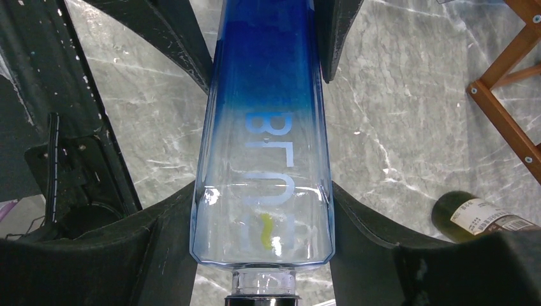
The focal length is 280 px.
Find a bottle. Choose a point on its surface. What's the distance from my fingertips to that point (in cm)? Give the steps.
Where the fingertips would meet: pixel (264, 186), depth: about 14.9 cm
Bottle: pixel (261, 233), depth: about 11.2 cm
Forward = object depth - fingertip depth = 11.2 - 14.9 = -3.7 cm
Right of the fingertips: about 0.0 cm
Down from the fingertips: about 1.4 cm
Straight-line distance = sqrt(forward^2 + right^2 + down^2) = sqrt((-3.7)^2 + 0.0^2 + 1.4^2) = 4.0 cm
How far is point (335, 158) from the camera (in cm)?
36.2
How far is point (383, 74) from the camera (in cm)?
34.3
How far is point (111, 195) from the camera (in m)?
0.31
